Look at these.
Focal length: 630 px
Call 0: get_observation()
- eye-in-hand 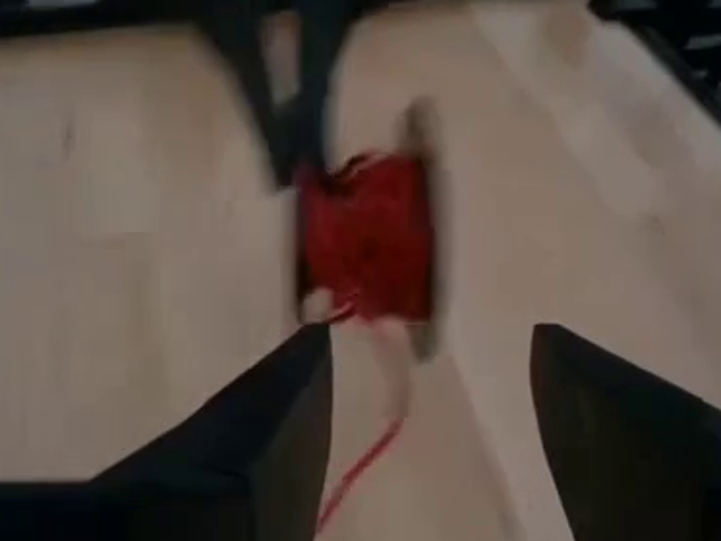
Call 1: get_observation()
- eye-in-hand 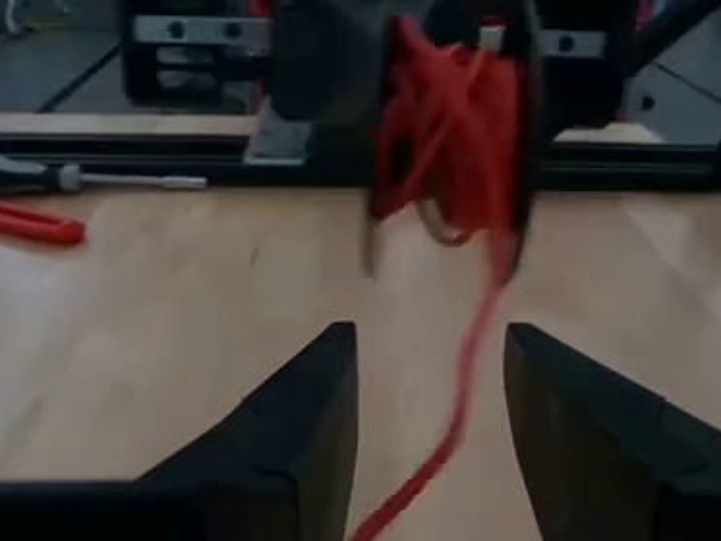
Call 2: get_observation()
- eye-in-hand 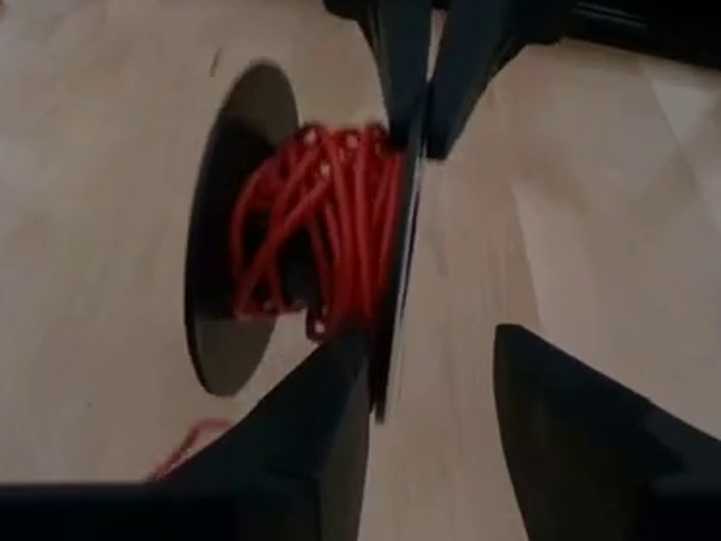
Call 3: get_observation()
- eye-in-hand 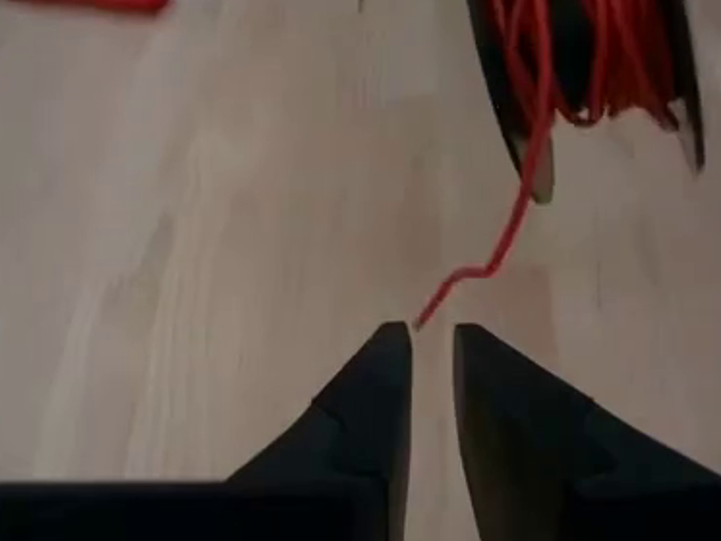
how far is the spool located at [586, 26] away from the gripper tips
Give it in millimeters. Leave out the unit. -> 75
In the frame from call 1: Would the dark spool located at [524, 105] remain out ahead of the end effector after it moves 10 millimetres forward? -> Yes.
